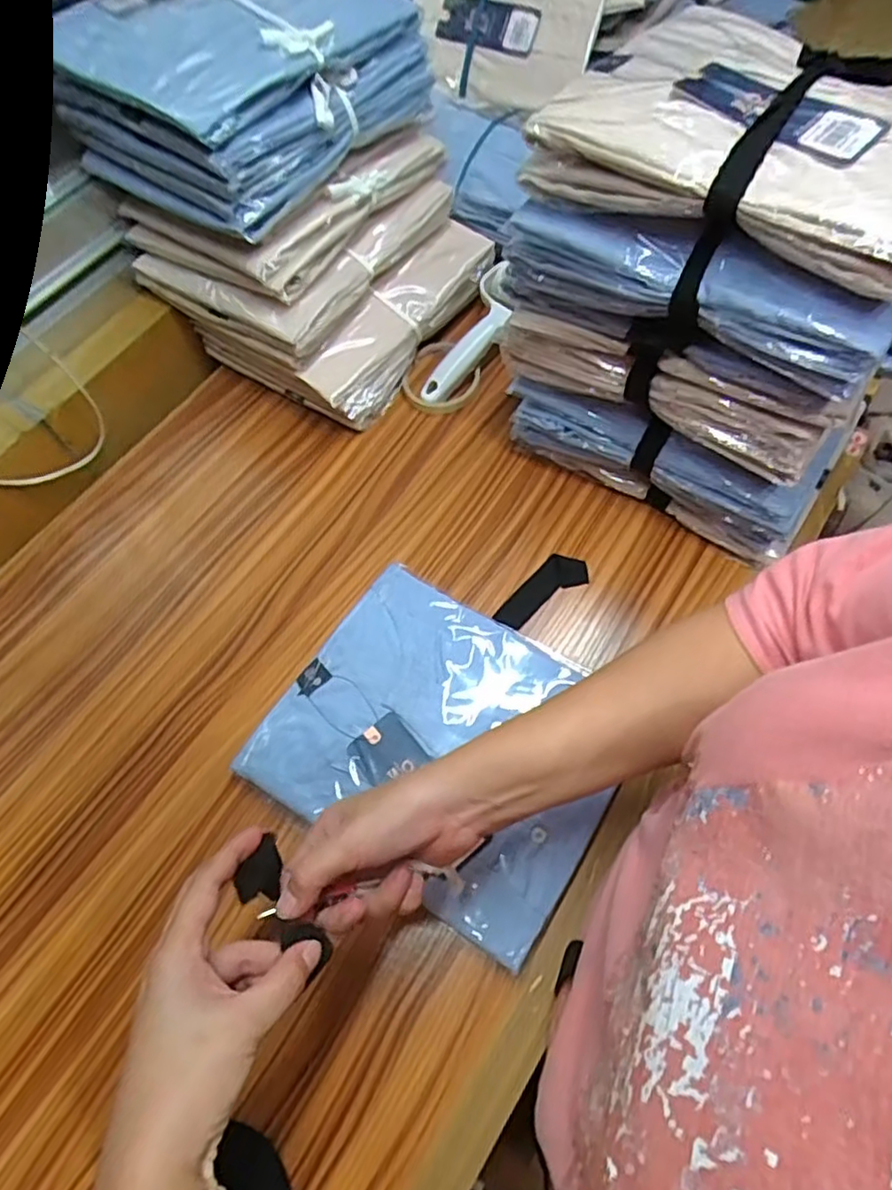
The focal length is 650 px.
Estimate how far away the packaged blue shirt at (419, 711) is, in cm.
50.4
